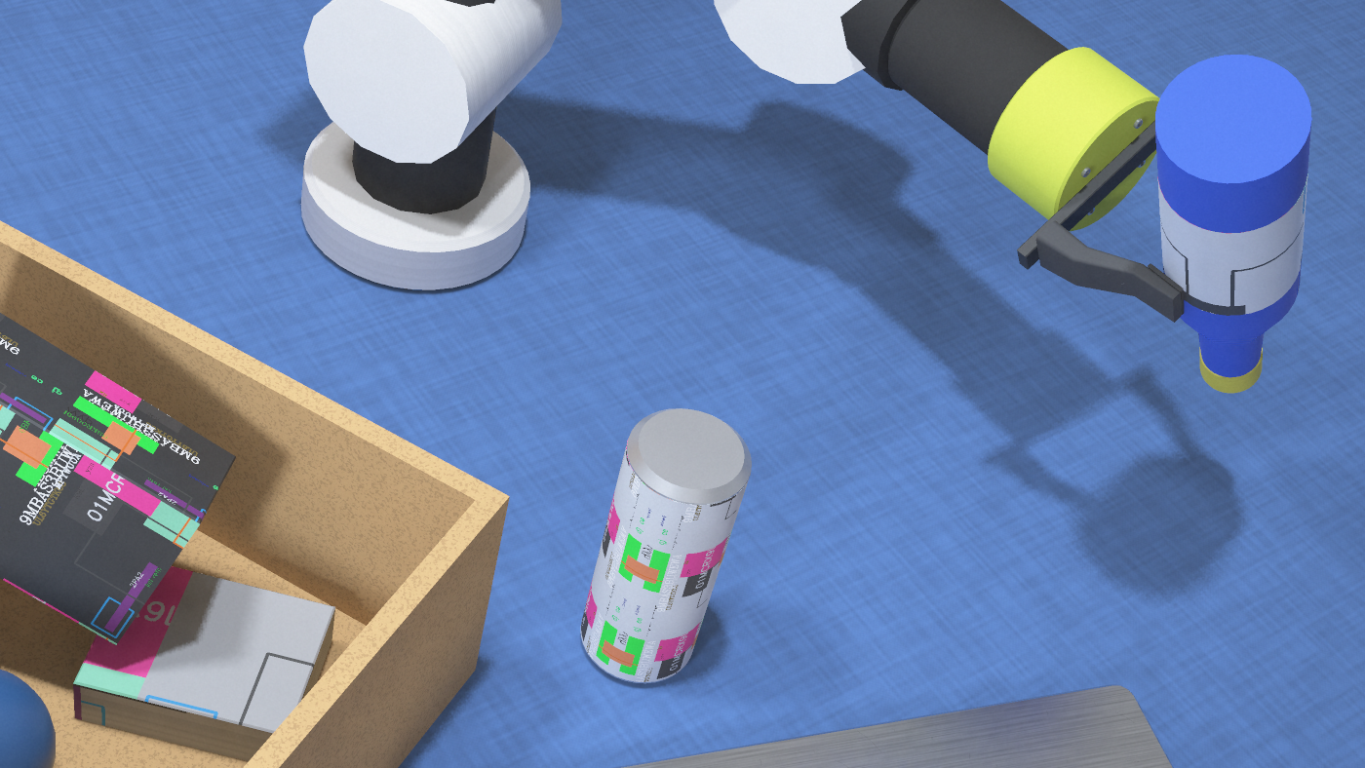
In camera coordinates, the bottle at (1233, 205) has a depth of 79 centimeters.
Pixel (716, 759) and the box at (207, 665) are 22 centimeters apart.
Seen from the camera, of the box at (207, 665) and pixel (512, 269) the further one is pixel (512, 269).
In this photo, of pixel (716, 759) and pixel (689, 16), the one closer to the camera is pixel (716, 759).
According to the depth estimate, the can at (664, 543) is 82 centimeters from the camera.
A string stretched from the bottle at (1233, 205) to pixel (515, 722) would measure 38 centimeters.
